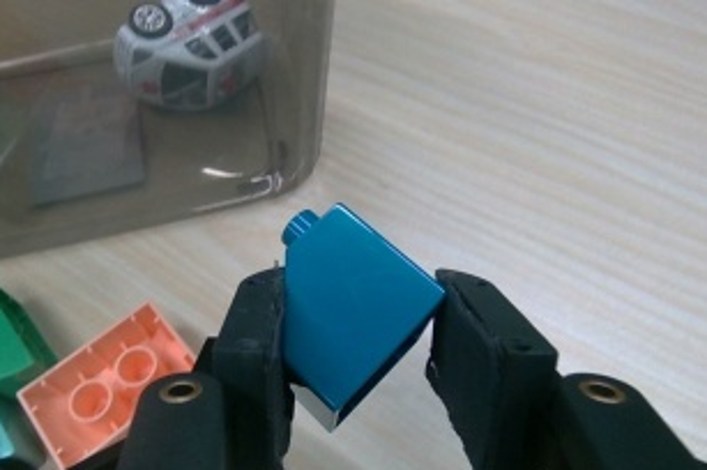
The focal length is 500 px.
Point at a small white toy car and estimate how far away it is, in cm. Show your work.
Position in the image: (189, 44)
Endpoints: (113, 55), (263, 55)
Size in the image = 263 − 113 = 150 px
Real size ≈ 6.3 cm
Depth = focal length × real size / size in the image = 500 × 6.3 / 150 = 21.0 cm
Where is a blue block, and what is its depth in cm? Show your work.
Position in the image: (362, 296)
Endpoints: (286, 268), (391, 364)
Size in the image = √((391 − 286)² + (364 − 268)²) = 142 px
Real size ≈ 2.6 cm
Depth = focal length × real size / size in the image = 500 × 2.6 / 142 = 9.2 cm
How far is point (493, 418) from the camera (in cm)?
7.3
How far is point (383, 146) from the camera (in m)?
0.227
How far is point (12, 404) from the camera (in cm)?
16.8
